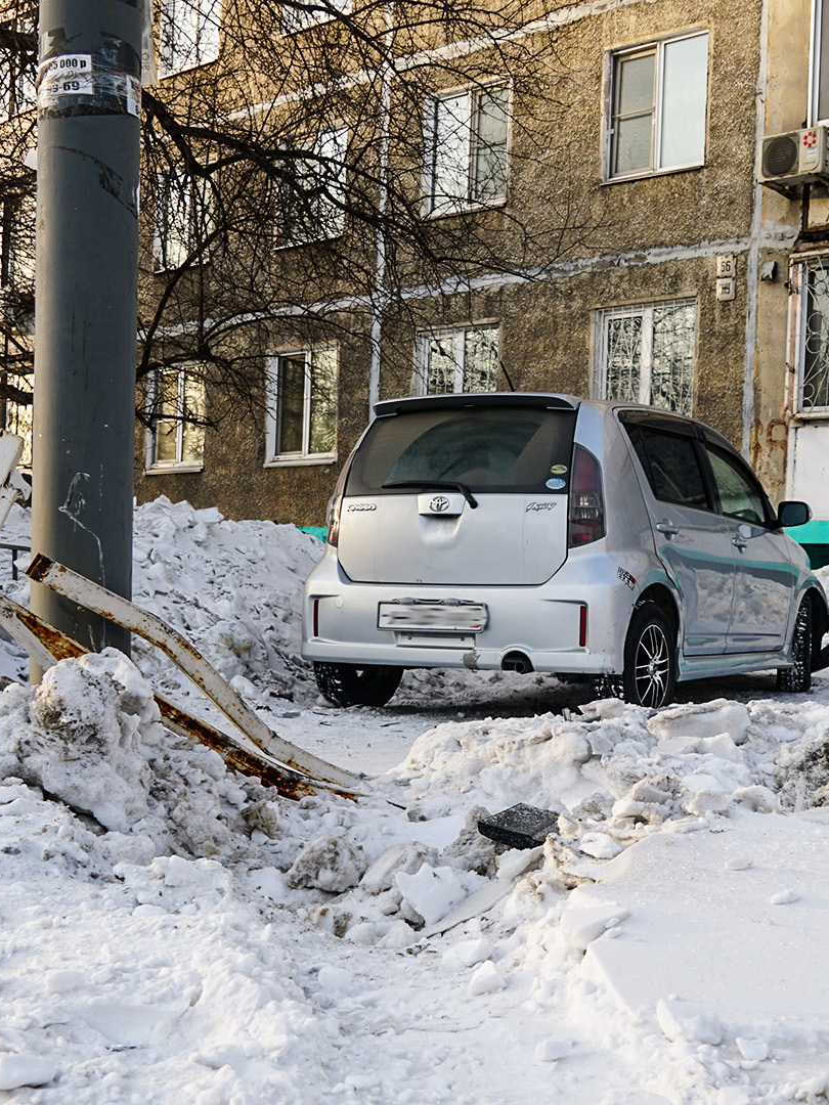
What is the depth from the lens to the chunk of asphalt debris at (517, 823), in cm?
386.5
